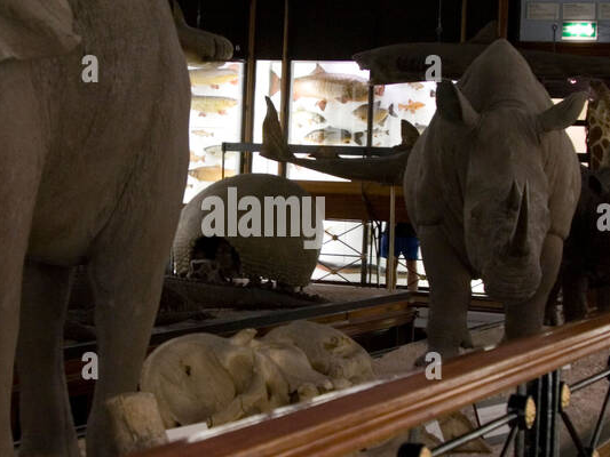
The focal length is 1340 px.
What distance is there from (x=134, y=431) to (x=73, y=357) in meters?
3.33

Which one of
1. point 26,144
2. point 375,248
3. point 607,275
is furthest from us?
point 375,248

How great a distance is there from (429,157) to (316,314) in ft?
7.18

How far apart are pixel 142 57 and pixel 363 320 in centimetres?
499

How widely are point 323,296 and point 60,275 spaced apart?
5645 mm

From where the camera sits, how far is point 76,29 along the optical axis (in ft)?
9.68

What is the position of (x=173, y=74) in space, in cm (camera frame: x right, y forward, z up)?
(-33, 336, 39)

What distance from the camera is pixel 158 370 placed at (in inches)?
141

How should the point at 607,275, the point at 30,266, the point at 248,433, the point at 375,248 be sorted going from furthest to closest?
the point at 375,248 → the point at 607,275 → the point at 30,266 → the point at 248,433

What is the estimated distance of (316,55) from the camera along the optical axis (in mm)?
15538

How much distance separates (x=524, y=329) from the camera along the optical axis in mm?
5567

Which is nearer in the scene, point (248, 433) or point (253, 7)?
point (248, 433)

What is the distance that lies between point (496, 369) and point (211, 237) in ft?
22.0

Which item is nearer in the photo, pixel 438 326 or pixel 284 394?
pixel 284 394

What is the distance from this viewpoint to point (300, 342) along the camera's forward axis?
4312mm

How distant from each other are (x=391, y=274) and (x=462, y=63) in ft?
6.45

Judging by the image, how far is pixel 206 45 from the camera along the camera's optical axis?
8.86 m

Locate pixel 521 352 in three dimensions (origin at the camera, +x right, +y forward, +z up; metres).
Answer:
(0.39, 2.43, -0.22)

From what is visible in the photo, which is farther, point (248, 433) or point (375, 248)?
point (375, 248)

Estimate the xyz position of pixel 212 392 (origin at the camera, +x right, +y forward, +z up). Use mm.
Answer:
(-250, 3601, -444)

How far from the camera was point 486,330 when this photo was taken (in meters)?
7.97

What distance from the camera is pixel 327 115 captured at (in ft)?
51.2

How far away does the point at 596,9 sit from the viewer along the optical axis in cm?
1494
